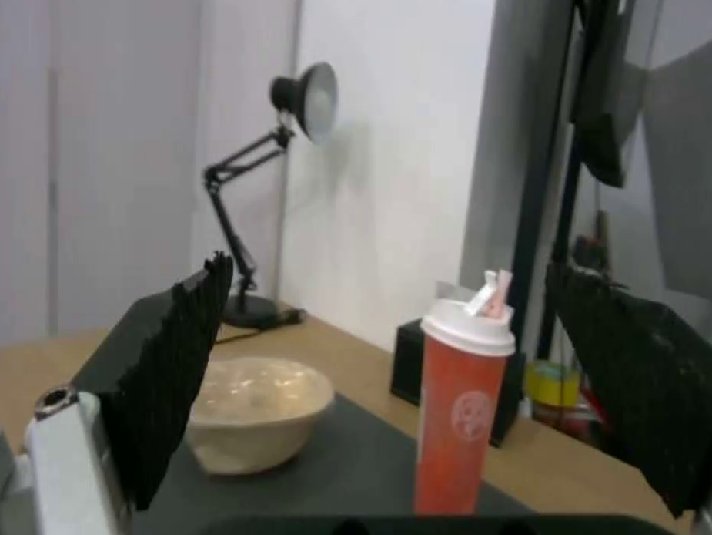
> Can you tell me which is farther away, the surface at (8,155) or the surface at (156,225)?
The surface at (156,225).
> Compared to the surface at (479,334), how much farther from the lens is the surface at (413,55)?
18.2 inches.
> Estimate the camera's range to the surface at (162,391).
3.4 inches.
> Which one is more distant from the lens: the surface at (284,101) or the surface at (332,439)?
The surface at (284,101).
